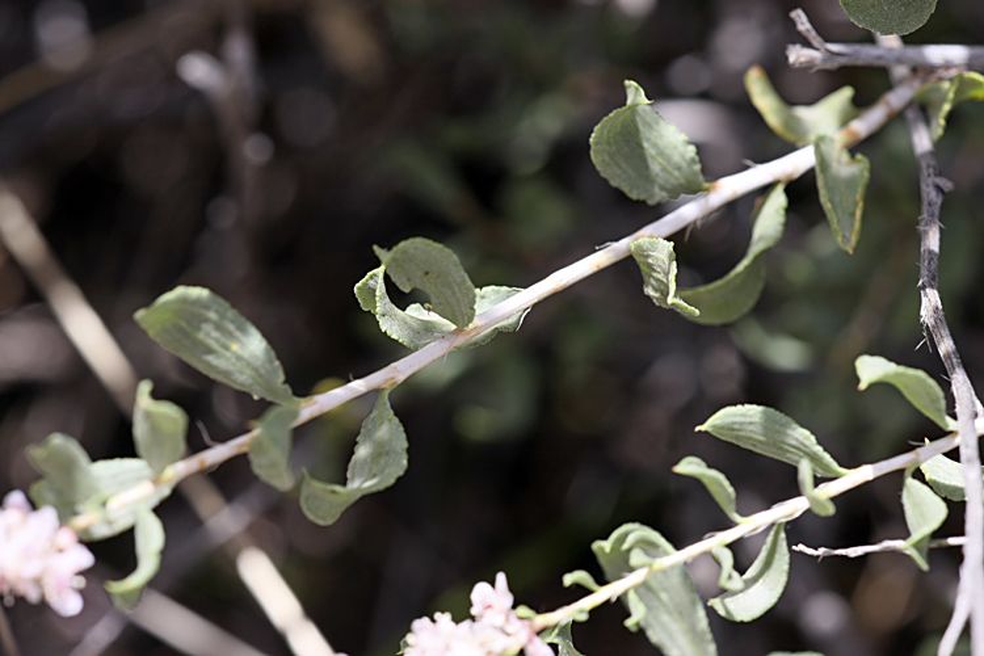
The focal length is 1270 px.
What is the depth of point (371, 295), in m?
0.113
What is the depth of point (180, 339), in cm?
11.0
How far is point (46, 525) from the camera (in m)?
0.107
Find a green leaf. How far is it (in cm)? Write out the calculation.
Location: (215, 341)
Edge pixels: (155, 301), (294, 399)
Span in pixels = sqrt((294 - 155)**2 + (399 - 301)**2) = 170 px
Physical span ~ 1.5 cm
Depth = focal length * physical span / span in pixels = 1270 * 1.5 / 170 = 11.2 cm
